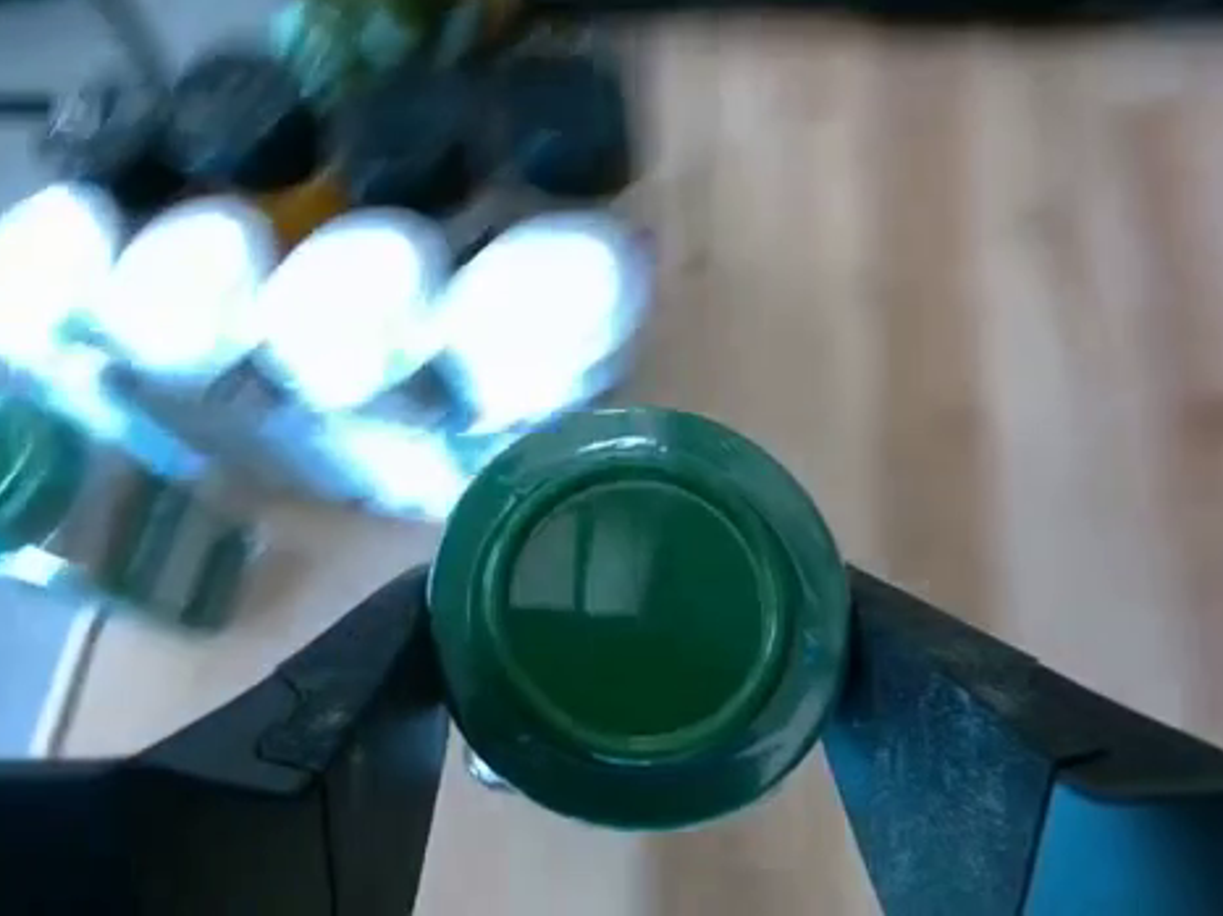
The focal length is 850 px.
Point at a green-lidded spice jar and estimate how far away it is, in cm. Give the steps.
Position in the image: (17, 497)
Edge pixels: (46, 588), (96, 444)
Apparent size = sqrt((96 - 46)^2 + (588 - 444)^2) = 152 px
Actual size ≈ 3.9 cm
Depth = focal length * actual size / apparent size = 850 * 3.9 / 152 = 21.8 cm
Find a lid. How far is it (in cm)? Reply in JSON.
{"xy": [174, 297], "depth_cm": 21.7}
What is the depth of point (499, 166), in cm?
22.1
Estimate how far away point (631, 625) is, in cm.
8.7
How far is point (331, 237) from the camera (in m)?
0.217
